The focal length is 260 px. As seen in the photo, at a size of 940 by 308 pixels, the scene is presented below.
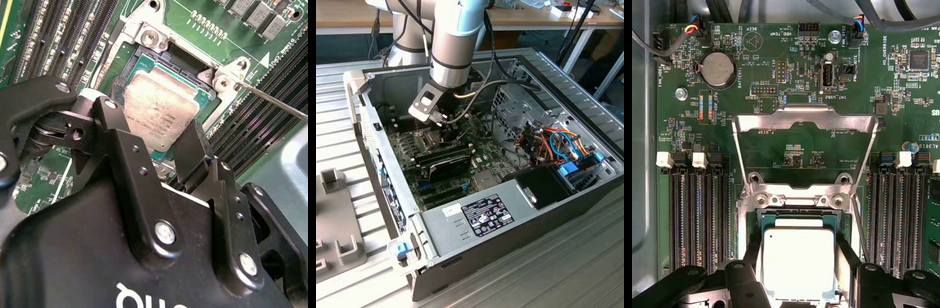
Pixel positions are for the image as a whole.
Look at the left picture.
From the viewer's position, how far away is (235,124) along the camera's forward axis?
0.162m

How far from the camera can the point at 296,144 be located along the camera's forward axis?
0.174m

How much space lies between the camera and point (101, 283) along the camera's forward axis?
5.4 centimetres

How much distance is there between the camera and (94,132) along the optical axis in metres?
0.112

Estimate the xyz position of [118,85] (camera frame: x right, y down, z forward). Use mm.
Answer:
(-19, -36, 133)

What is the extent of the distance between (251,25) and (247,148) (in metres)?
0.079

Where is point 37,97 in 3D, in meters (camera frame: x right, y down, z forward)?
(-0.043, -0.021, 0.090)

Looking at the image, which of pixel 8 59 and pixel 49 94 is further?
pixel 8 59

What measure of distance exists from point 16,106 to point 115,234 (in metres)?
0.053

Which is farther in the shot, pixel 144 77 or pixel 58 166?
pixel 58 166

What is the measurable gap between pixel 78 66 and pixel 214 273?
0.115 meters

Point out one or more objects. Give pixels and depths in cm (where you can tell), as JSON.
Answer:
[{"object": "thin wire lever", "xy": [293, 112]}, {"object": "cpu", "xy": [162, 110], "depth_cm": 14.4}]

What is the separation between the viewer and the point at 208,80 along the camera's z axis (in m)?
0.143

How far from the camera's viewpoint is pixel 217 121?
0.531ft

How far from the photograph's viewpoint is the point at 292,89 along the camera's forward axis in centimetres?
15.2

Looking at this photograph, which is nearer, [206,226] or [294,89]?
[206,226]

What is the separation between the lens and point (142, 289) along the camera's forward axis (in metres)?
0.058

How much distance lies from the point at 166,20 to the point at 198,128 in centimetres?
5.9
